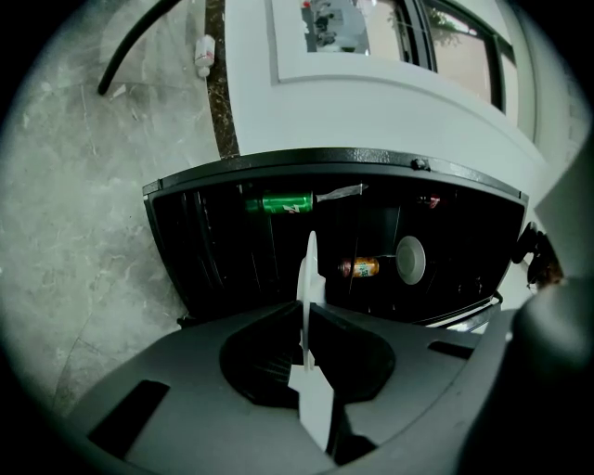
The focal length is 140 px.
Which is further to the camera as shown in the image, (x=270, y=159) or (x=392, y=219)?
(x=392, y=219)

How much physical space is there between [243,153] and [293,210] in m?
0.370

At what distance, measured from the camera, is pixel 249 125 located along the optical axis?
0.412 m

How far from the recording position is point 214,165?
0.172 m

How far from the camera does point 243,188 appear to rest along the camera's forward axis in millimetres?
231

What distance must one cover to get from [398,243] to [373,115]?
0.458 meters

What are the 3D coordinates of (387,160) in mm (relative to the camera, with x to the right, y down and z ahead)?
(111, -97, 148)

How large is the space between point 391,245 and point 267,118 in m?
0.630

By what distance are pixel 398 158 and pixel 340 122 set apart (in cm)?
36.6

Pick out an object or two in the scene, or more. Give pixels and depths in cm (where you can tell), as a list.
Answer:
- plate [310,269]
- orange can [360,269]: 37.9 cm
- green can [284,201]: 29.7 cm
- white bowl [411,260]: 33.8 cm

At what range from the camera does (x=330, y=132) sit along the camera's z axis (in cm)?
40.0

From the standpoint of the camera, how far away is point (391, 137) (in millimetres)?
375

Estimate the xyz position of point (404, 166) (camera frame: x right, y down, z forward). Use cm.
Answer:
(13.6, -9.2, 14.7)

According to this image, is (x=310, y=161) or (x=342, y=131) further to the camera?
(x=342, y=131)

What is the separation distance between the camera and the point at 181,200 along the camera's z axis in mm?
239

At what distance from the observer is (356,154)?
0.151 meters

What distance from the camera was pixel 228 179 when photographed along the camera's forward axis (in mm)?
179
